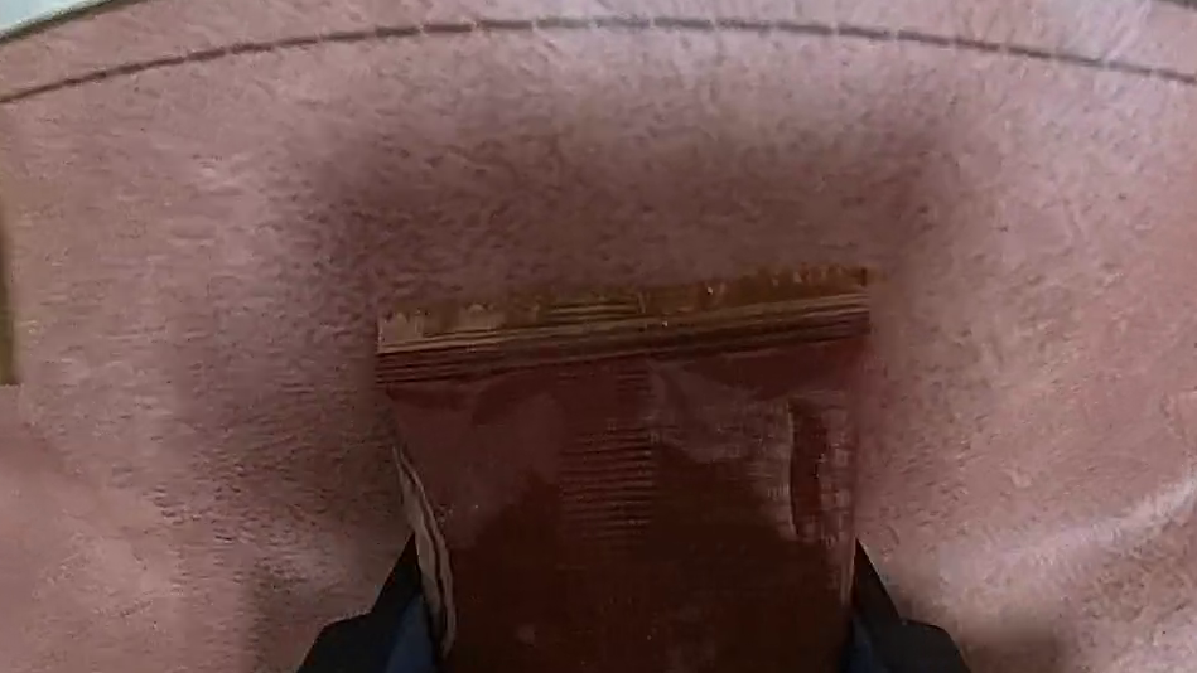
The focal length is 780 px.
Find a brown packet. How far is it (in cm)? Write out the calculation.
Position in the image: (626, 477)
Edge pixels: (429, 589), (853, 545)
Size in the image = √((853 - 429)² + (589 - 545)²) = 426 px
Physical size ≈ 5.7 cm
Distance = focal length × physical size / size in the image = 780 × 5.7 / 426 = 10.4 cm
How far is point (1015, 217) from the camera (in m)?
0.099
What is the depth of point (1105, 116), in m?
0.095
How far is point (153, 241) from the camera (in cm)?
10.4
